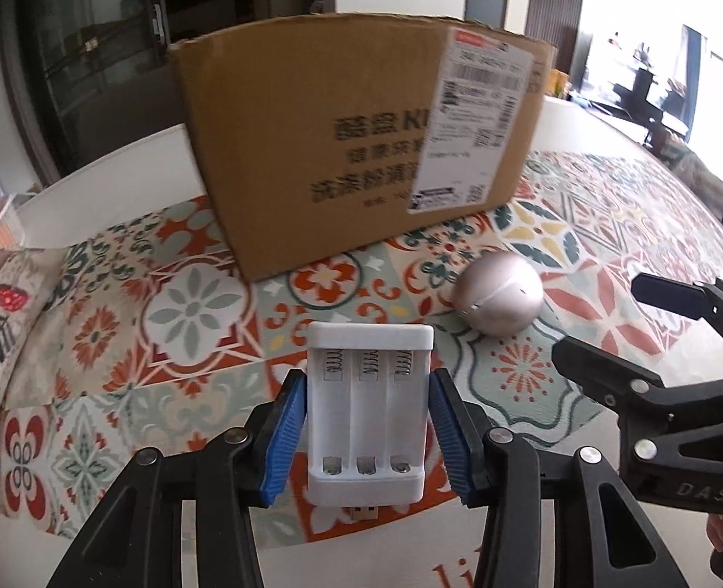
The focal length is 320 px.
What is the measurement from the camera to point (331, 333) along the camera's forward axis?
0.115 metres

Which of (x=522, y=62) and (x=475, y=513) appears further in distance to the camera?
(x=522, y=62)

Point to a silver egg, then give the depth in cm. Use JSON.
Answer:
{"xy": [499, 298], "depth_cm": 16.1}

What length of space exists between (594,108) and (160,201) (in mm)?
3364

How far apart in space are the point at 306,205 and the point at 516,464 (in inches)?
6.27

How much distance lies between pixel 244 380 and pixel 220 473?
10.5 centimetres

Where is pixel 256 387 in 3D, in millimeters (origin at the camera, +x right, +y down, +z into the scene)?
(-57, 50, 159)

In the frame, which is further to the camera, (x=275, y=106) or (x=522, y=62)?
(x=522, y=62)

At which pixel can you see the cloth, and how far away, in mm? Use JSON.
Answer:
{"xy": [192, 308], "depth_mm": 191}

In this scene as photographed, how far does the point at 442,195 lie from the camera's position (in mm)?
210

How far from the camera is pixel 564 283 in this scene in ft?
0.667

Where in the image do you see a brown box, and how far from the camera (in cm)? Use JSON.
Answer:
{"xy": [320, 155], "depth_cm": 15.0}

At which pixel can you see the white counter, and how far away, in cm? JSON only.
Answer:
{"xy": [115, 175], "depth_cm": 33.8}

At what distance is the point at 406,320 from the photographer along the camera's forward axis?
0.609 ft

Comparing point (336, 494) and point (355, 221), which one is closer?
point (336, 494)

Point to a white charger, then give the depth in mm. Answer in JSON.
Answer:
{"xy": [368, 411], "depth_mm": 113}

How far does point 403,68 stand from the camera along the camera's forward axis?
0.127 meters

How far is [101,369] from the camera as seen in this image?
15.8 centimetres

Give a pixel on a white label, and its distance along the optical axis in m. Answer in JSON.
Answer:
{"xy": [473, 119], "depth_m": 0.167}

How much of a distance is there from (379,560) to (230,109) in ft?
0.697

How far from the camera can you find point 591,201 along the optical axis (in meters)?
0.278

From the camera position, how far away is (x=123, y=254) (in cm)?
22.9

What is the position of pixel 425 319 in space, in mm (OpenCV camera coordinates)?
(38, 15, 185)
